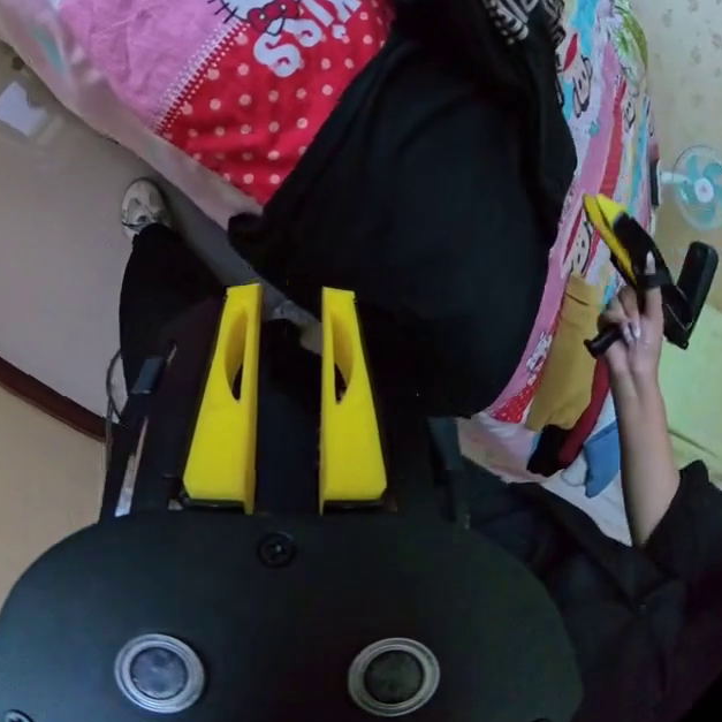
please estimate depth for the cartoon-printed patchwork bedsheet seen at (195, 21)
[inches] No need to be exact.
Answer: Depth: 5 in.
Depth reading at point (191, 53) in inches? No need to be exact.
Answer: Roughly 5 in from the viewpoint.
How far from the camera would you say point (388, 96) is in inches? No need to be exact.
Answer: 8 in.
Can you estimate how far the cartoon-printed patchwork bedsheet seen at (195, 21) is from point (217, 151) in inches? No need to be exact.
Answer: They're about 4 in apart.
